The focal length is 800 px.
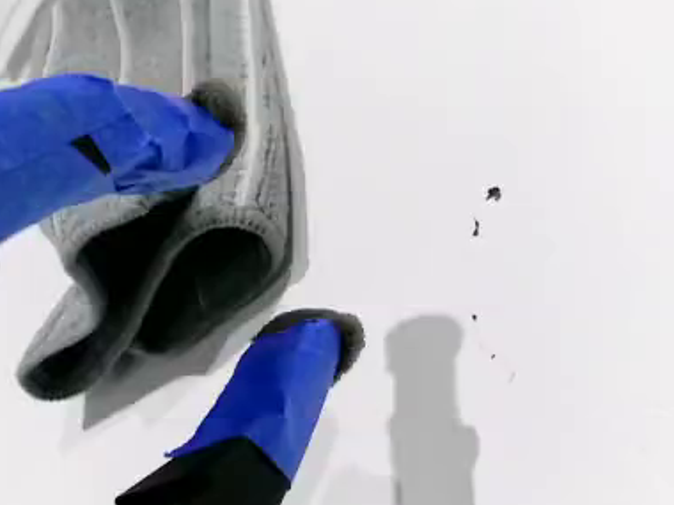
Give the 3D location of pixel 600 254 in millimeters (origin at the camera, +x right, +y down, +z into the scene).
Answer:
(52, 0, 154)

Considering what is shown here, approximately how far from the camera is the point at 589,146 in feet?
0.539

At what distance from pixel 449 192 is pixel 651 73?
5.3cm

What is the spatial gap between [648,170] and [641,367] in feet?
0.127

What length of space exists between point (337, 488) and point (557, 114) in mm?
97

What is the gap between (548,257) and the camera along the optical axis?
0.532 ft

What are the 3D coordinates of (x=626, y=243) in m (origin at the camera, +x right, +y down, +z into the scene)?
(0.056, -0.002, 0.150)

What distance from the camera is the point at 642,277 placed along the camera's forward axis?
14.5 centimetres

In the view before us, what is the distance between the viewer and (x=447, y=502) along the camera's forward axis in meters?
0.160

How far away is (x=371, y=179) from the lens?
208mm

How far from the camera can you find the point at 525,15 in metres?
0.184

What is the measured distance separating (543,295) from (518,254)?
0.012 m

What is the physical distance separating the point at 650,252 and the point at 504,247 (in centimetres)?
3.4

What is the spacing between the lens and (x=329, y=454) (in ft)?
0.614

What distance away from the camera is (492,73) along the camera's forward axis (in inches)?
7.36

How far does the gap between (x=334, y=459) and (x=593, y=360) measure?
0.222 ft

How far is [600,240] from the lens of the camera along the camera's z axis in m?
0.155

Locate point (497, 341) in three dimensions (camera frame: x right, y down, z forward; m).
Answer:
(0.033, 0.018, 0.163)
